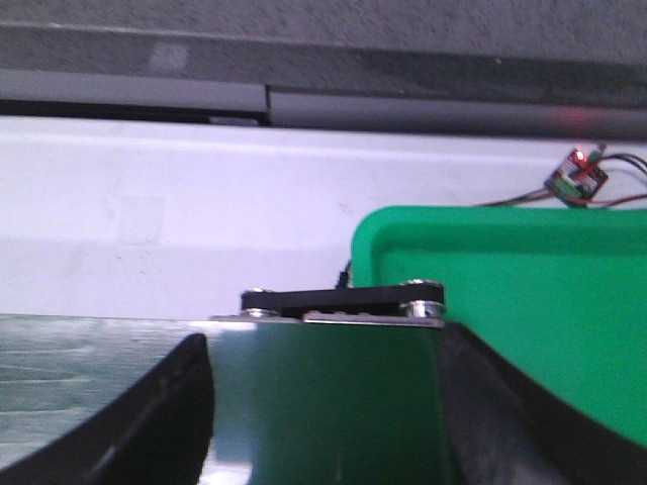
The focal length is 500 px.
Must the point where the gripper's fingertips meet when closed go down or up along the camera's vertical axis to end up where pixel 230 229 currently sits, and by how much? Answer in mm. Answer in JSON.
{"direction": "up", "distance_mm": 33}

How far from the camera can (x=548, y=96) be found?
35.6cm

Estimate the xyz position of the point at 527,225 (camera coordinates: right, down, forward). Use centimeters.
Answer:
(14.3, -0.3, 34.6)

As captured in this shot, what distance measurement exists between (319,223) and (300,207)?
0.065 feet

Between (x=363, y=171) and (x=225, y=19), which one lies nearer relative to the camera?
(x=225, y=19)

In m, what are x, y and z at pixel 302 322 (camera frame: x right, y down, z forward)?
(-0.009, 0.049, 0.265)

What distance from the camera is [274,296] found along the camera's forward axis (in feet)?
0.931

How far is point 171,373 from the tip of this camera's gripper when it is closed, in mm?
40

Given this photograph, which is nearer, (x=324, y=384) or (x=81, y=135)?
(x=324, y=384)

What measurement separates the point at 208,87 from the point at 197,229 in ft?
0.356

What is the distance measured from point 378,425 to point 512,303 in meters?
0.156

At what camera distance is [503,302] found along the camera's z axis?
1.146ft

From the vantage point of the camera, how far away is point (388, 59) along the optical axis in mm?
332

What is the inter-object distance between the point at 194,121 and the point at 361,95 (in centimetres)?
13.9

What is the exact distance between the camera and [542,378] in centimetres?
32.9

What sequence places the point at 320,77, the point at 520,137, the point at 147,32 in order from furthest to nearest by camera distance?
the point at 520,137
the point at 320,77
the point at 147,32

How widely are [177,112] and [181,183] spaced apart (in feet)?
0.224

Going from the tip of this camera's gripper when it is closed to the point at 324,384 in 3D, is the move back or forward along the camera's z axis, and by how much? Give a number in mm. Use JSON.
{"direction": "forward", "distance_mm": 135}

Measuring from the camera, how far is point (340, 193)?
384 millimetres

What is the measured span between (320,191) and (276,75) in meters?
0.092

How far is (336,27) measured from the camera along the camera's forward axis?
0.332 metres

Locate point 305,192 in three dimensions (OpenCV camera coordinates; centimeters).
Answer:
(-1.1, -3.0, 38.3)

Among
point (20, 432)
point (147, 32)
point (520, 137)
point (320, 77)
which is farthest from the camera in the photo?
point (520, 137)

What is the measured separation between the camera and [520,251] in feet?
1.193

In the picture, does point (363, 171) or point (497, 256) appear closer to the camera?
point (497, 256)

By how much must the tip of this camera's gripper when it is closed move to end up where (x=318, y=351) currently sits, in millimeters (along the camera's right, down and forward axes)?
(-4, 30, 142)

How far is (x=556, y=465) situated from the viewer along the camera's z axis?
0.063 meters
